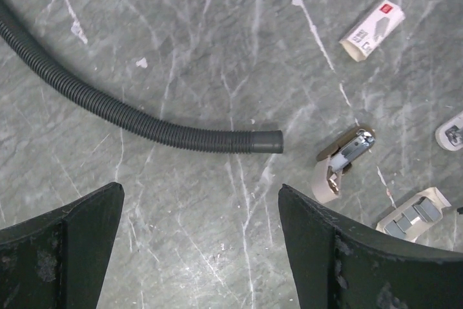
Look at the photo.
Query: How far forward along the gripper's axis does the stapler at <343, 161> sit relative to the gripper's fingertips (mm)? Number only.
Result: 95
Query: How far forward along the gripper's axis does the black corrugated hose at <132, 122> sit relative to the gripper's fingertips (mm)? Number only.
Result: 127
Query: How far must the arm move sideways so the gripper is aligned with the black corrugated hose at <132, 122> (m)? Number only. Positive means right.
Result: -0.077
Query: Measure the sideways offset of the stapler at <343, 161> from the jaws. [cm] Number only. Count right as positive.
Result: +14.1
